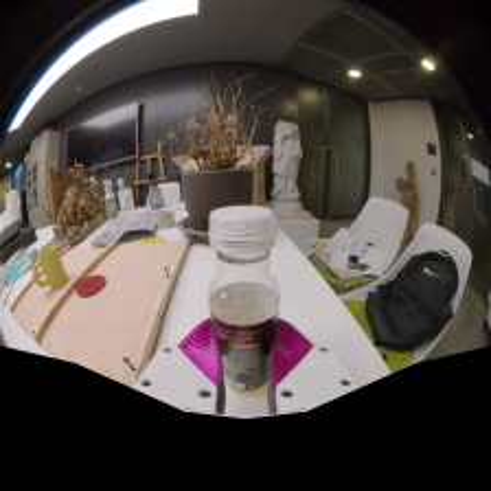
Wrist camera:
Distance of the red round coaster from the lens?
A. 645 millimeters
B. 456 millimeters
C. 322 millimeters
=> C
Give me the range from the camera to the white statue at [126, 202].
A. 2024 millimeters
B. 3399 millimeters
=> A
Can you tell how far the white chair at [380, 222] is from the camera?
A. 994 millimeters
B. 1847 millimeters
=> A
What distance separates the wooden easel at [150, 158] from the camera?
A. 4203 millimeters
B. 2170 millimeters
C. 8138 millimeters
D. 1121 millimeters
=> B
